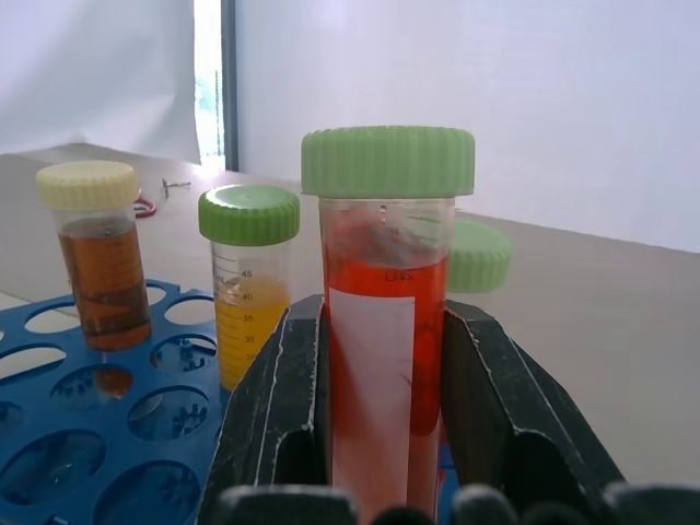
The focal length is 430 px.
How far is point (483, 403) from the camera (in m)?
0.066
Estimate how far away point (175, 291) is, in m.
0.237
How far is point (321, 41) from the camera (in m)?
0.801
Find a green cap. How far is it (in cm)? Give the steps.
Pixel: (238, 216)
Edge pixels: (199, 215), (299, 215)
Apparent span = 299 - 199 = 100 px
Actual span ≈ 3.3 cm
Depth = focal length * actual span / apparent span = 430 * 3.3 / 100 = 14.2 cm
